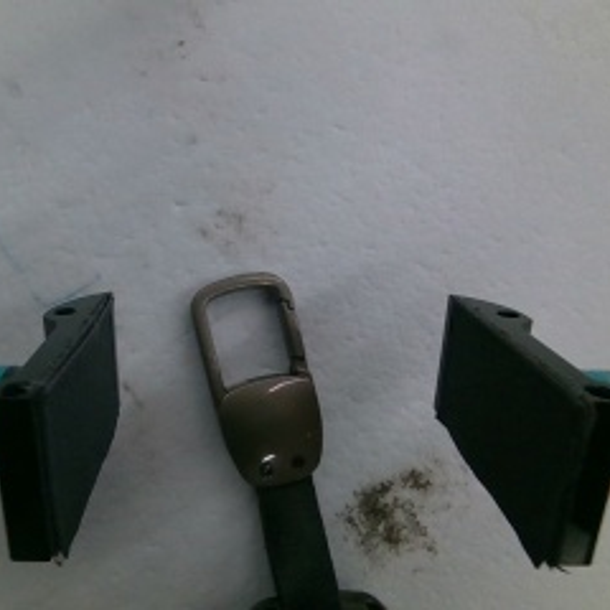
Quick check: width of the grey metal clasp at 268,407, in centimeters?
2.0 cm.
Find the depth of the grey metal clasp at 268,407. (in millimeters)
112 mm.
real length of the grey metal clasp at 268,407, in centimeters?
4.3 cm.
